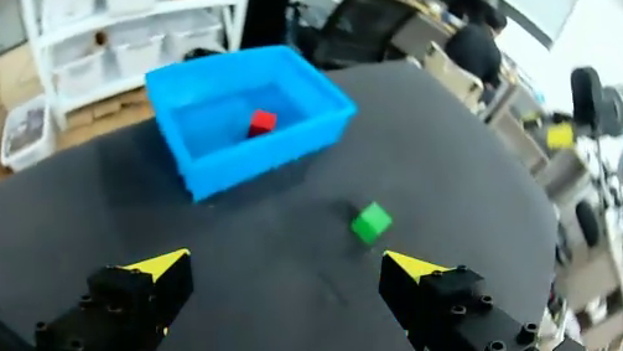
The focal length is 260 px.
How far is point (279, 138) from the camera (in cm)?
26.5
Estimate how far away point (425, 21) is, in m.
2.186
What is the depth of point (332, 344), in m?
0.203
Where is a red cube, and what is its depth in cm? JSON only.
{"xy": [263, 124], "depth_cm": 32.2}
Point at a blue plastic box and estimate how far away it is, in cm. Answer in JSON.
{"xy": [204, 99], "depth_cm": 36.8}
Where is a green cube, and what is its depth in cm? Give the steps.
Location: (372, 221)
Edges: (358, 236), (383, 211)
Span in the image = √((383 - 358)² + (236 - 211)²) = 35 px
Real span ≈ 4.0 cm
Distance = focal length × real span / span in the image = 260 × 4.0 / 35 = 29.7 cm
